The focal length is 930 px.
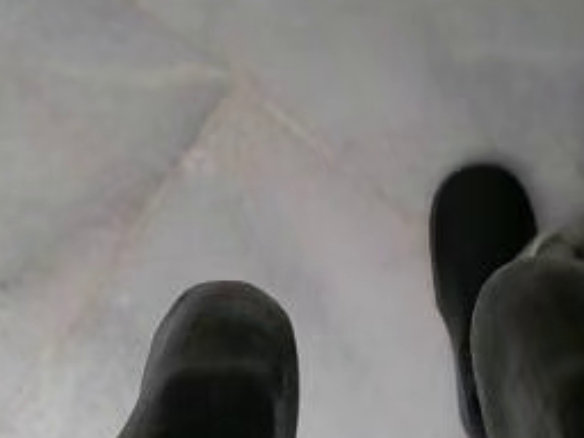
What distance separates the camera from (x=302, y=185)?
613mm

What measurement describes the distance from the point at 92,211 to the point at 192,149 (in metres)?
0.082

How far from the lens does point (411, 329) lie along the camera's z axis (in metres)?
0.611

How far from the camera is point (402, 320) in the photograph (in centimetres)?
61.2

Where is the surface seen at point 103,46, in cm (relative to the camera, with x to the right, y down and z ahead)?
(-12.5, -11.3, 62.0)

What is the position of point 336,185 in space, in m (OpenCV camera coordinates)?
(0.029, -0.021, 0.610)

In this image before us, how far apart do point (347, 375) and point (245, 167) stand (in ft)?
0.513

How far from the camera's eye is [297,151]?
0.611 meters

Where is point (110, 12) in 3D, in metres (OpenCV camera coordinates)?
(-0.120, -0.135, 0.617)

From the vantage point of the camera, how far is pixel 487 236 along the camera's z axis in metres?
0.583

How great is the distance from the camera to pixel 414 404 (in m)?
0.614

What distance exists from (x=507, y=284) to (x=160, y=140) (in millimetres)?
539

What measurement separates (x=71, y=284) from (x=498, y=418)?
57.3cm

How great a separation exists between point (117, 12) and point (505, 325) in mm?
562

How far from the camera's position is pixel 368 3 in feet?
1.960

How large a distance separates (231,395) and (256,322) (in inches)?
0.66

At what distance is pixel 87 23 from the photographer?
620 millimetres

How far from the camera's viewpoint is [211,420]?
0.071 m
